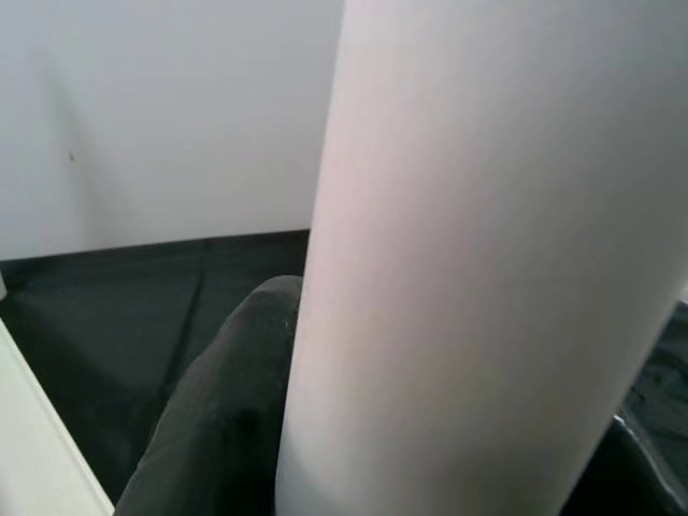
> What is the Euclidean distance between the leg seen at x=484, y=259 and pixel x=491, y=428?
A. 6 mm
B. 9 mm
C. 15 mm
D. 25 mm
D.
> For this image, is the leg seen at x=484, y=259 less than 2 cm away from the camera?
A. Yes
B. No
B.
